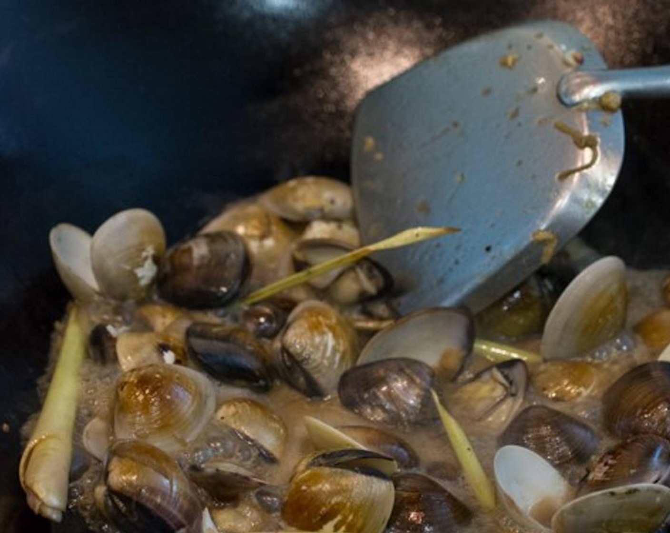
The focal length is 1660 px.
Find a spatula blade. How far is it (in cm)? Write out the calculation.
Location: (480, 163)
Opposite edges: (398, 304), (576, 31)
Size in the image = sqrt((576 - 398)^2 + (304 - 31)^2) = 326 px
Actual size ≈ 12.4 cm
Depth = focal length * actual size / size in the image = 1660 * 12.4 / 326 = 63.1 cm
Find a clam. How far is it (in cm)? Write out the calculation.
Location: (425, 340)
Opposite edges: (364, 347), (474, 336)
Size in the image = sqrt((474 - 364)^2 + (347 - 336)^2) = 111 px
Actual size ≈ 4.0 cm
Depth = focal length * actual size / size in the image = 1660 * 4.0 / 111 = 59.8 cm
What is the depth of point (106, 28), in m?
0.65
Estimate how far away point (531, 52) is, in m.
0.64
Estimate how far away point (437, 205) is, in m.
0.63
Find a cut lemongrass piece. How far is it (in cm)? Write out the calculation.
Location: (55, 429)
Opposite edges: (41, 514), (75, 307)
Size in the image = sqrt((75 - 41)^2 + (514 - 307)^2) = 210 px
Actual size ≈ 7.1 cm
Depth = focal length * actual size / size in the image = 1660 * 7.1 / 210 = 56.1 cm
